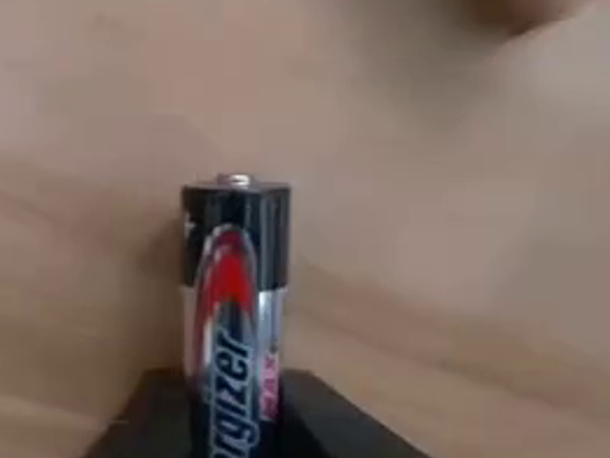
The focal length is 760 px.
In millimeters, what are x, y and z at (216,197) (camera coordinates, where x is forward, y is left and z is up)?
(87, 10, 4)

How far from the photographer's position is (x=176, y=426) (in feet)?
0.274

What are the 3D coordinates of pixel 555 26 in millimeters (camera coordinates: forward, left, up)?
(121, -35, 29)

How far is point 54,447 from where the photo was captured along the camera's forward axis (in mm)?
108

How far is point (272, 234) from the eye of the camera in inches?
3.51

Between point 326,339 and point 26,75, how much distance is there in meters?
0.058

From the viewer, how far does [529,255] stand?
0.404 ft

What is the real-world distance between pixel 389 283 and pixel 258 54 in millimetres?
39

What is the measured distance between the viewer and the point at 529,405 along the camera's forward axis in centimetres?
12.6

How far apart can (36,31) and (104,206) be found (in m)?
0.026

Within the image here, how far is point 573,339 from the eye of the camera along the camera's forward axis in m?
0.126

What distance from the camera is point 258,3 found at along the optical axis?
11.0 centimetres

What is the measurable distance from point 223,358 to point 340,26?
2.06 inches

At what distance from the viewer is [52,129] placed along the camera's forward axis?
0.342ft
